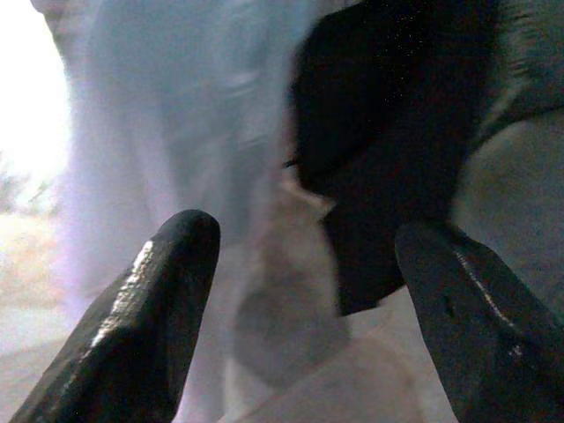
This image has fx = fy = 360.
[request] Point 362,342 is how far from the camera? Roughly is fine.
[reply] It's roughly 0.79 metres from the lens.
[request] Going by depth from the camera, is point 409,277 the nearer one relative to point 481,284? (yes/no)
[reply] No.
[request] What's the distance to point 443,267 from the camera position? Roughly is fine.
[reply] Point 443,267 sits about 0.07 metres away.
